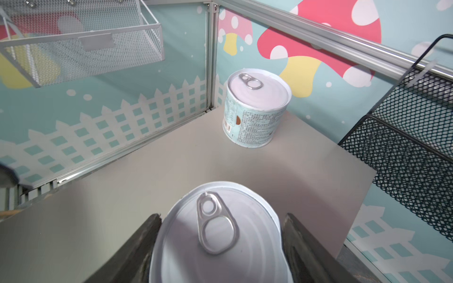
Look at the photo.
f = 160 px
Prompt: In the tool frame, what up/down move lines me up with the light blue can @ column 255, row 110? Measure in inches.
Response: Up: 1.4 inches.

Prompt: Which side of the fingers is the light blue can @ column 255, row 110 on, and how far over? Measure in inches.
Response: Right: 1.4 inches.

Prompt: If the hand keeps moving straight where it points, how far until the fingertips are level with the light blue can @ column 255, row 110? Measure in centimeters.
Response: About 9.3 centimeters.

